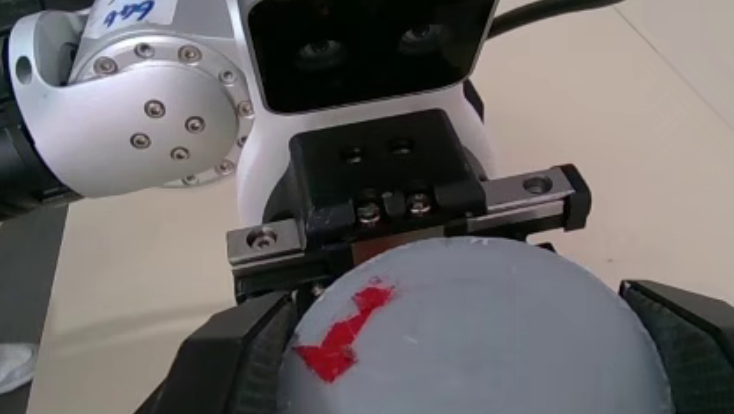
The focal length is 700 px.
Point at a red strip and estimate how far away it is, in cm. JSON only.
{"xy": [330, 360], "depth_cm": 8.4}
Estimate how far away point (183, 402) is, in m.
0.069
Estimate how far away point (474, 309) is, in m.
0.088
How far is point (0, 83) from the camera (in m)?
0.196
